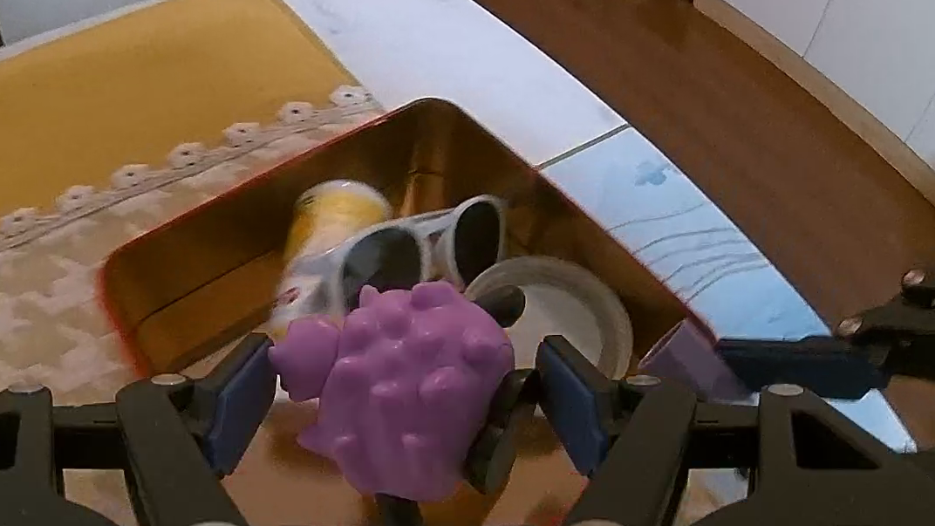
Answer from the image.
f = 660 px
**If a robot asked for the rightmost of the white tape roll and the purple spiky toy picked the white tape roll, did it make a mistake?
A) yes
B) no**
B) no

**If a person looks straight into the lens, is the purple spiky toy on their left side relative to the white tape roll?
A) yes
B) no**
B) no

